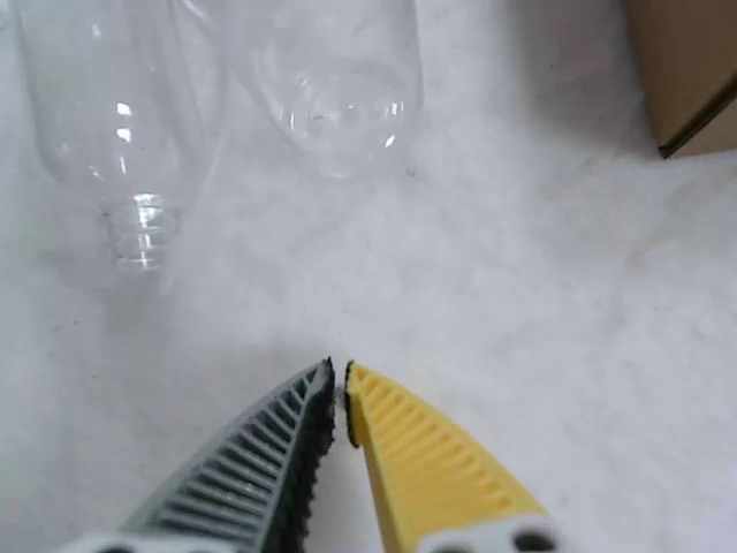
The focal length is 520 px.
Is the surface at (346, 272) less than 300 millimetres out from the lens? Yes.
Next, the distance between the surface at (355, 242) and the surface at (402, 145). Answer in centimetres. 3.5
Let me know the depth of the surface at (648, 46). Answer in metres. 0.156
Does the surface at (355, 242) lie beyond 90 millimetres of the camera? Yes.
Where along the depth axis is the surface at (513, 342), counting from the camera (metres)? 0.150
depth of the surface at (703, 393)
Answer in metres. 0.141
